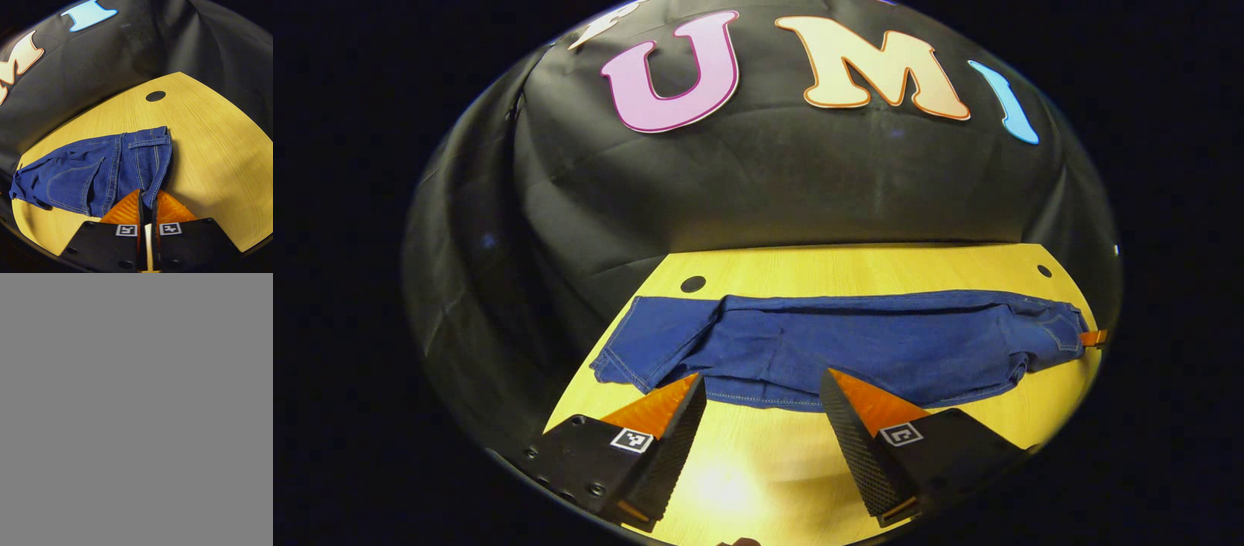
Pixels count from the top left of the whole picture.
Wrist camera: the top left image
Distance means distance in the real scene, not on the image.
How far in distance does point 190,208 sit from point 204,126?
0.492 feet

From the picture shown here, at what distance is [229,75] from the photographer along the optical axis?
1.110ft

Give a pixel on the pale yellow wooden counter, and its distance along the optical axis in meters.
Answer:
(227,151), 0.139 meters

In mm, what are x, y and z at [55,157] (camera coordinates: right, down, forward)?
(-210, 60, 257)

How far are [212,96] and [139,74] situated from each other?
0.270 m

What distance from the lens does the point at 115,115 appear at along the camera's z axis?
0.329m

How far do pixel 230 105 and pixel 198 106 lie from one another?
0.243ft

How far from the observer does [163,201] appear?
0.105 m

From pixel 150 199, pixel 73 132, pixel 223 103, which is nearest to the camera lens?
pixel 150 199

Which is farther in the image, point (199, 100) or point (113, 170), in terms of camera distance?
point (199, 100)

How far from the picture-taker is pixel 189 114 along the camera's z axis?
0.219 meters

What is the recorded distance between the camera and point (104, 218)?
7.6 cm

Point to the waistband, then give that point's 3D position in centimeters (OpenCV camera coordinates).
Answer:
(151, 151), at (2.2, 2.6, 17.8)

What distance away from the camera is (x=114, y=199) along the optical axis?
14.3 cm

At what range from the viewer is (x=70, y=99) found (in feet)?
1.317

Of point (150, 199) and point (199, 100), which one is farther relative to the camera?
point (199, 100)

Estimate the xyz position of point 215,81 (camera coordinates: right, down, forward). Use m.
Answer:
(0.336, -0.277, 0.392)

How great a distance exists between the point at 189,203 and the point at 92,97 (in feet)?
1.522

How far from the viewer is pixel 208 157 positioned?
147 millimetres
